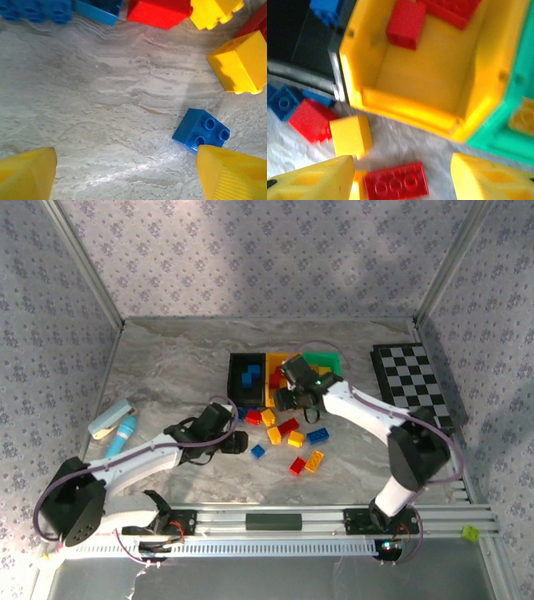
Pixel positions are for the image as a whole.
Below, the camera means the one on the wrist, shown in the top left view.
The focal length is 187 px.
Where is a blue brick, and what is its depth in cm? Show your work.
Pixel: (201, 129)
Edges: (191, 150), (213, 117)
Apparent size = sqrt((213 - 191)^2 + (150 - 117)^2) = 40 px
Physical size: about 3.1 cm
Depth = focal length * physical size / apparent size = 187 * 3.1 / 40 = 14.5 cm
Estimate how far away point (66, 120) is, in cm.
13.8
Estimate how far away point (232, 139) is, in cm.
17.4
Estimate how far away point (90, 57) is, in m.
0.144
